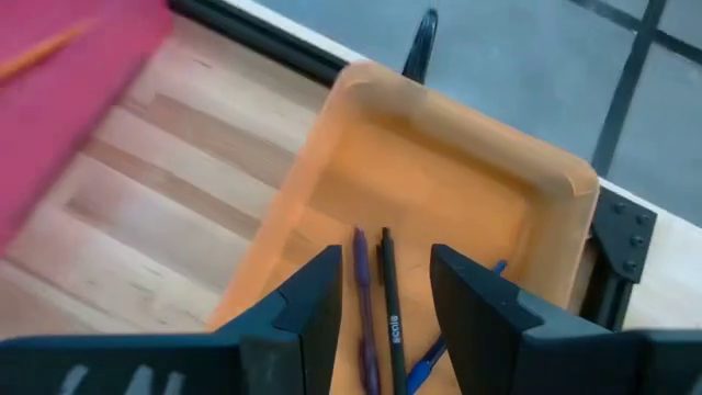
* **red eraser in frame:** No
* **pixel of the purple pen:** column 364, row 296
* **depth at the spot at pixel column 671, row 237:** 12.1 inches
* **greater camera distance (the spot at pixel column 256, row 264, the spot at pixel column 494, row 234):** The spot at pixel column 494, row 234
